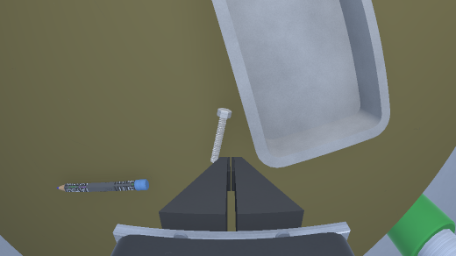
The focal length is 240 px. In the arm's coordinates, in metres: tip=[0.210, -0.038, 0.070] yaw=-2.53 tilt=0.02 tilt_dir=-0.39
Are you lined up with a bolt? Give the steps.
Bolt: pixel (220, 131)
Where the gripper would land: (231, 135)
Offset right in the image: about -0.008 m
Offset up in the image: about 0.006 m
Image right, in the arm's axes = (cos(yaw), sin(yaw)) = (cos(-2.53), sin(-2.53)) = (-0.819, -0.574)
Image up, in the arm's axes = (-sin(yaw), cos(yaw)) = (0.574, -0.819)
Move = offset right * image right + offset up * image up = -0.008 * (-0.819, -0.574) + 0.006 * (0.574, -0.819) = (0.010, 0.000) m
Goal = tip + move = (0.210, -0.038) + (0.010, 0.000) = (0.220, -0.038) m
Distance to move = sqrt(0.010^2 + 0.000^2) = 0.010 m
Lined up (within 0.02 m)? 0.010 < 0.02, so yes
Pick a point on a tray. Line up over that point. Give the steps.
Tray: pixel (298, 36)
Where the gripper would land: (231, 135)
Offset right in the image: about 0.052 m
Offset up in the image: about 0.079 m
Image right, in the arm's axes = (cos(yaw), sin(yaw)) = (cos(-2.53), sin(-2.53)) = (-0.819, -0.574)
Image up, in the arm's axes = (-sin(yaw), cos(yaw)) = (0.574, -0.819)
Move = offset right * image right + offset up * image up = 0.052 * (-0.819, -0.574) + 0.079 * (0.574, -0.819) = (0.003, -0.095) m
Goal = tip + move = (0.210, -0.038) + (0.003, -0.095) = (0.213, -0.133) m
Distance to move = sqrt(0.003^2 + (-0.095)^2) = 0.095 m
Lined up already (within 0.02 m)? 0.095 >= 0.02, so no
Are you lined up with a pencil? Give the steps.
Pencil: pixel (106, 186)
Where the gripper would land: (231, 135)
Offset right in the image: about -0.118 m
Offset up in the image: about -0.049 m
Image right, in the arm's axes = (cos(yaw), sin(yaw)) = (cos(-2.53), sin(-2.53)) = (-0.819, -0.574)
Image up, in the arm's axes = (-sin(yaw), cos(yaw)) = (0.574, -0.819)
Move = offset right * image right + offset up * image up = -0.118 * (-0.819, -0.574) + (-0.049) * (0.574, -0.819) = (0.069, 0.108) m
Goal = tip + move = (0.210, -0.038) + (0.069, 0.108) = (0.279, 0.070) m
Distance to move = sqrt(0.069^2 + 0.108^2) = 0.128 m
Lined up (within 0.02 m)? 0.128 >= 0.02, so no
